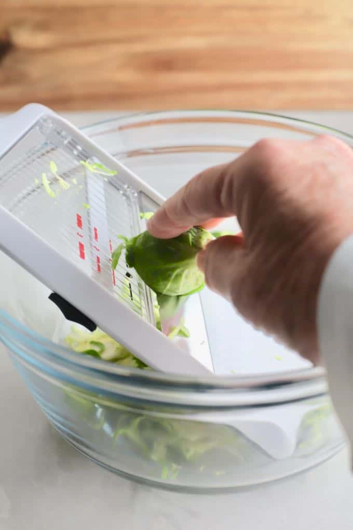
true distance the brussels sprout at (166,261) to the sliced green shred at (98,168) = 0.07 metres
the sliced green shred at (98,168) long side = 0.02 metres
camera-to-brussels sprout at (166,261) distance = 0.44 metres
